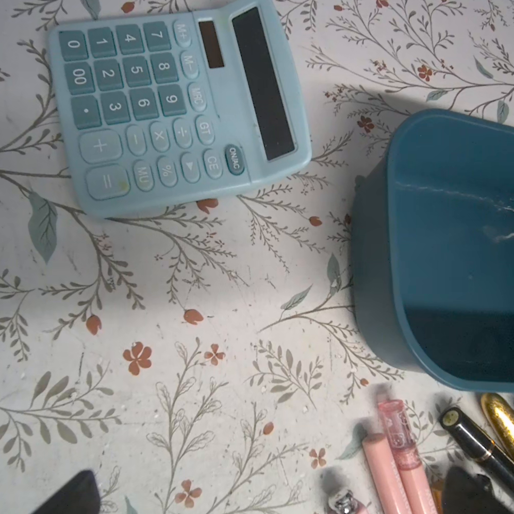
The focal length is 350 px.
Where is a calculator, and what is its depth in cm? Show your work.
Pixel: (180, 93)
Opposite edges: (61, 125), (298, 83)
Apparent size = √((298 − 61)² + (125 − 83)²) = 241 px
Actual size ≈ 14.6 cm
Depth = focal length × actual size ÷ apparent size = 350 × 14.6 ÷ 241 = 21.2 cm
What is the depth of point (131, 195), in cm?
20.6
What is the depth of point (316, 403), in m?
0.23
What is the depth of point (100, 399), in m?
0.20
